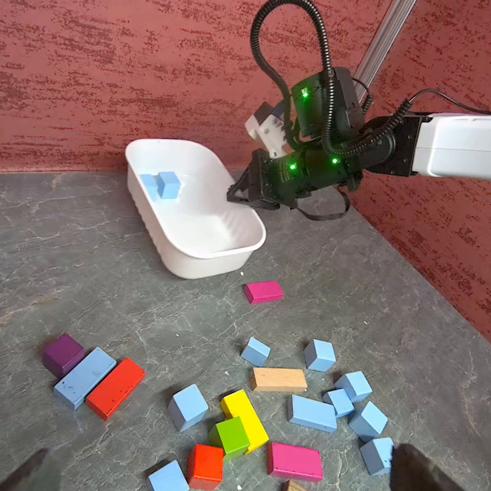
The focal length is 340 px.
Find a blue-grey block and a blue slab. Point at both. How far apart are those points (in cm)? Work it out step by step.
Blue-grey block: at (310, 413), depth ≈ 42.1 cm
Blue slab: at (96, 365), depth ≈ 37.2 cm
Difference in the image plane ≈ 25.7 cm
Depth difference = 42.1 - 37.2 = 4.9 cm
Straight-line distance = √(difference in the image plane² + depth difference²) = √(25.7² + 4.9²) = 26.2 cm
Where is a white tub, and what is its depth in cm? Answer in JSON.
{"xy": [206, 233], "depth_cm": 56.6}
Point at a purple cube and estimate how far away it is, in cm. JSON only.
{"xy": [63, 354], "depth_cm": 35.3}
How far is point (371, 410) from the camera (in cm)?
43.8
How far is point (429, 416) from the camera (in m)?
0.50
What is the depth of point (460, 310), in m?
0.76
